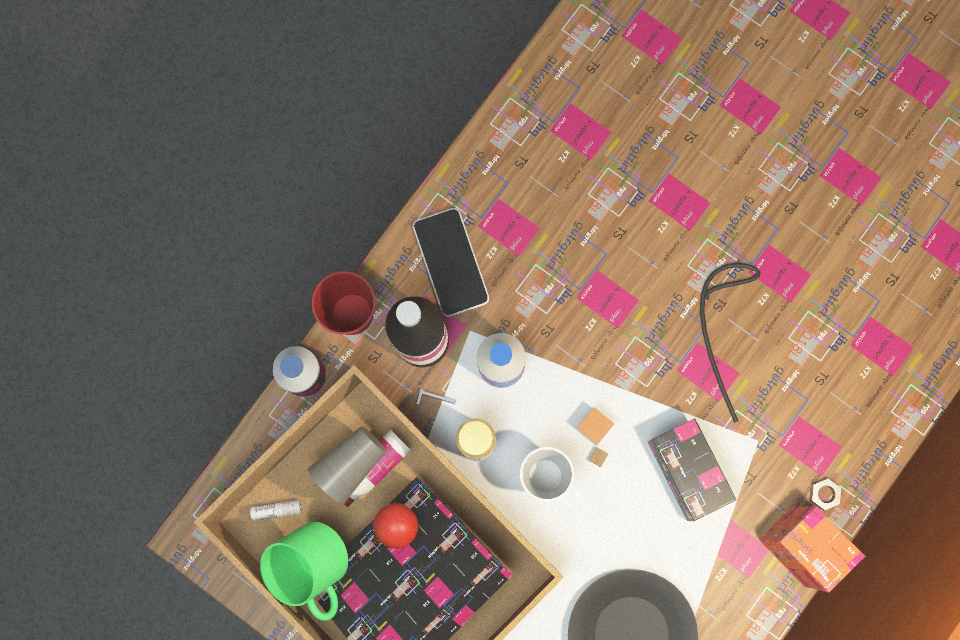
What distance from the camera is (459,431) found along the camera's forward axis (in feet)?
6.422

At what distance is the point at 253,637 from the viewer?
9.733ft

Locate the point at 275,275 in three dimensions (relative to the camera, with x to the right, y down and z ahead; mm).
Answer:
(-427, -93, 3063)

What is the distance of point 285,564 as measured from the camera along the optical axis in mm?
1989

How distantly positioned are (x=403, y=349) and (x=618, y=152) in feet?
1.545

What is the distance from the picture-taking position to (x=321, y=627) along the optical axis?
2.056m

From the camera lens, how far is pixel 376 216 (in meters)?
3.075

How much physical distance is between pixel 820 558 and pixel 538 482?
407 mm

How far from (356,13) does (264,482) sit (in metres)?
1.375

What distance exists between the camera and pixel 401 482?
2.080m

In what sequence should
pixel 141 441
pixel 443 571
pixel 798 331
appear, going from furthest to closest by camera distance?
pixel 141 441, pixel 798 331, pixel 443 571

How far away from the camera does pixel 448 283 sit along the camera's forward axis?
2112 millimetres

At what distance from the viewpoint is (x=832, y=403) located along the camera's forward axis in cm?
208.6

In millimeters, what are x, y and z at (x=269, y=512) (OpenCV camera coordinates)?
(-296, 270, 2057)

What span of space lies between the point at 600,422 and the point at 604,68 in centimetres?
52.5

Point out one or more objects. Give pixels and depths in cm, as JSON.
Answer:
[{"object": "battery", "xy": [276, 510], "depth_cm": 205.7}, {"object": "bottle", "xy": [417, 331], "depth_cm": 187.4}]

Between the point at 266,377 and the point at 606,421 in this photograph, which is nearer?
the point at 606,421

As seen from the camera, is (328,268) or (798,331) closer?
(798,331)
